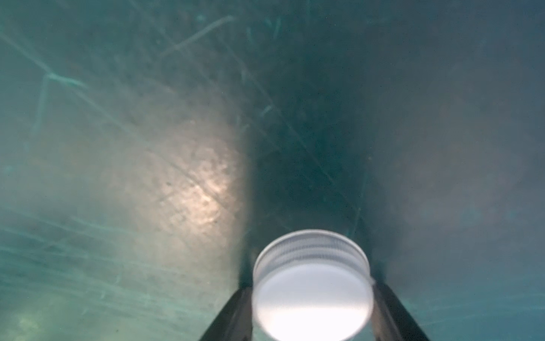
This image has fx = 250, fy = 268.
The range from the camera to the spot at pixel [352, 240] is 3.1 in.
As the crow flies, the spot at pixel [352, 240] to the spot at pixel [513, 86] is 2.3 in.
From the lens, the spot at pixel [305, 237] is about 3.1 in away.
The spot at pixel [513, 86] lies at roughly 2.1 in from the camera.
